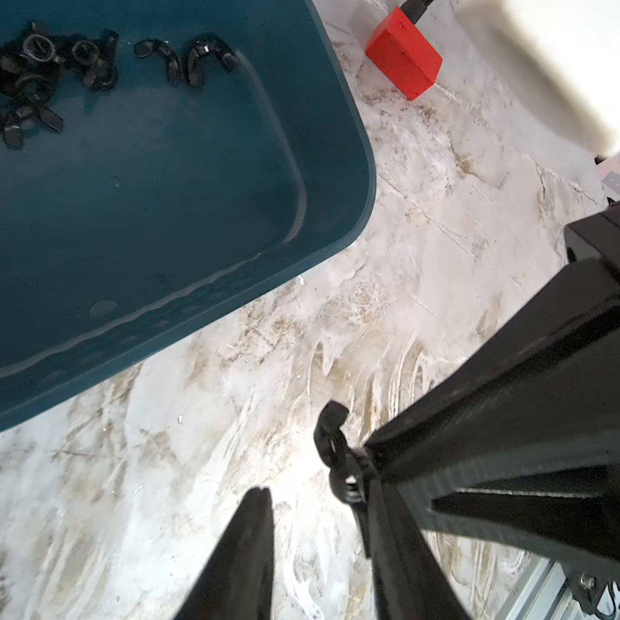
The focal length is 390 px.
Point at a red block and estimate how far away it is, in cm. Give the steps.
Location: (398, 50)
Opposite edges: (378, 27), (433, 84)
Apparent span = sqrt((433 - 378)**2 + (84 - 27)**2) = 79 px
Actual span ~ 6.0 cm
Depth = focal length * actual span / apparent span = 390 * 6.0 / 79 = 29.6 cm
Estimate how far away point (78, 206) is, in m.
0.199
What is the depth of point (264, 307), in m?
0.247
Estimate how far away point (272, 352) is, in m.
0.246
